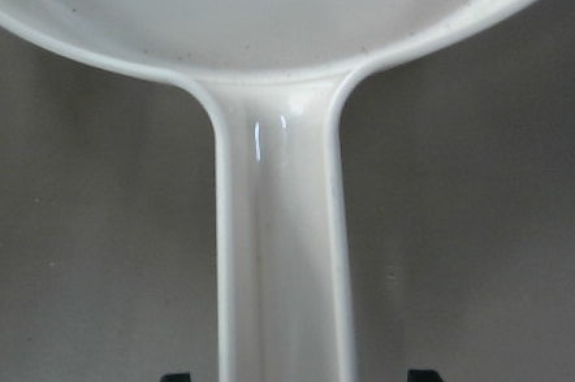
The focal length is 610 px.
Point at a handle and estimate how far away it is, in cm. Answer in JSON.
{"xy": [285, 329], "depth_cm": 13.3}
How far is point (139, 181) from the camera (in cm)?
21.4
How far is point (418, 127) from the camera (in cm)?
20.8
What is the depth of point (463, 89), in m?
0.207
